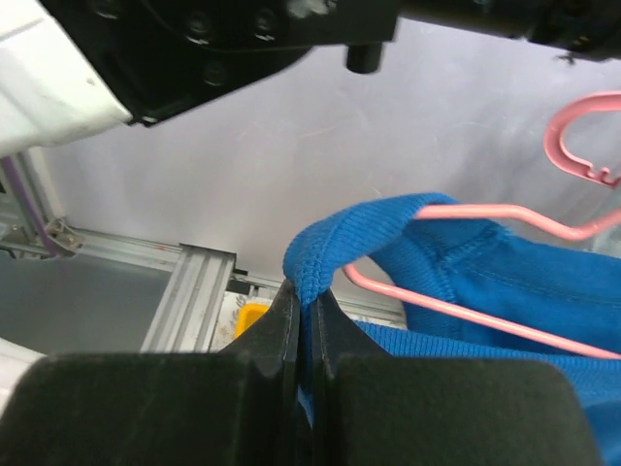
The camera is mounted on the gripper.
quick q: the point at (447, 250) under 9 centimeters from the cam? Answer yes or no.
No

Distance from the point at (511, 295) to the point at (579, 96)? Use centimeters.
I get 35.5 centimeters.

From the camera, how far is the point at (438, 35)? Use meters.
It's about 0.385 meters away.

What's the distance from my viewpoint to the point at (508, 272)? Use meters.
It's roughly 0.178 meters from the lens.

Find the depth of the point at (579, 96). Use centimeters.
41.1 centimeters or so.

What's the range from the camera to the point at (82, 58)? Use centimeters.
Estimated at 7.8 centimeters.

